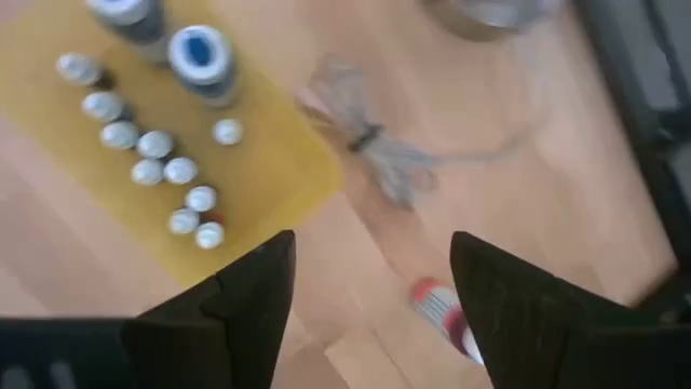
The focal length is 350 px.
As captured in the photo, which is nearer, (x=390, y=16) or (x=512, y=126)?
(x=390, y=16)

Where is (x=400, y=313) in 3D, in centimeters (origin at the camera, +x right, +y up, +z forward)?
(5.0, -11.3, 33.2)

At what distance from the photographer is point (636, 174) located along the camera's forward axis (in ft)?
1.29

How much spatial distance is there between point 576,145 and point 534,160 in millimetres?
55

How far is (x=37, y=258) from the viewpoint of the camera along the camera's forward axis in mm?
255

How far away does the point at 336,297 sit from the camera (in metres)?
0.32

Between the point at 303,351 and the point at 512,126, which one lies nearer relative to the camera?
the point at 303,351

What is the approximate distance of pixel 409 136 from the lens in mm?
323

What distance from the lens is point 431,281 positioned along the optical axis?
33.9 cm

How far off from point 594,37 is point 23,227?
1.752ft

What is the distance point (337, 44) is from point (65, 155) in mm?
228

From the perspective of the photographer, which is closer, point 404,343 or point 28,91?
point 28,91

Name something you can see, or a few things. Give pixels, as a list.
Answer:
- coiled lamp cord [371,146]

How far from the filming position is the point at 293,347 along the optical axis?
308 millimetres

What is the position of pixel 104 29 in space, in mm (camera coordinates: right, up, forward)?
(-180, 122, 256)

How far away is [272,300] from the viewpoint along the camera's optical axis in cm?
7.8

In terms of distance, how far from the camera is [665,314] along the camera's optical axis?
0.40 m
